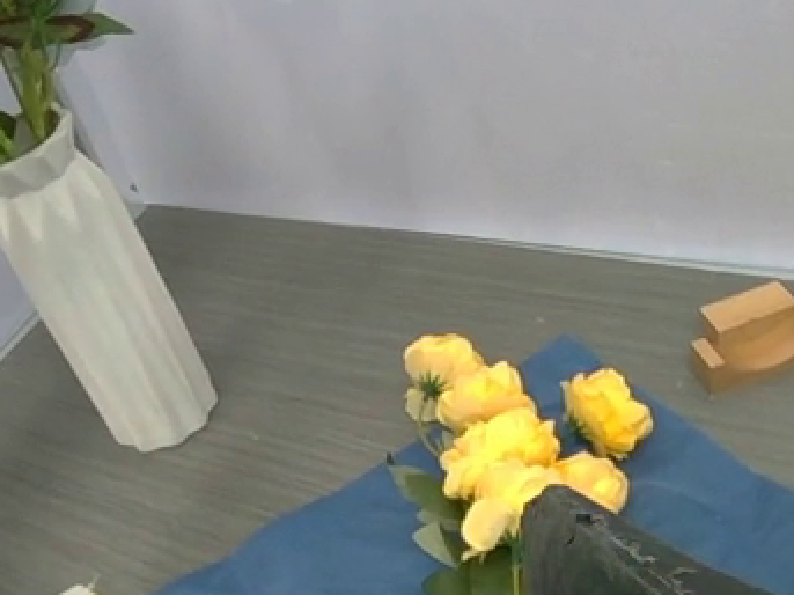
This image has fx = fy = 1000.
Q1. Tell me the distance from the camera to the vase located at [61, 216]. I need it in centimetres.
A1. 58.5

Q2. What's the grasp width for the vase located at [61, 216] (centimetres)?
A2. 7.8

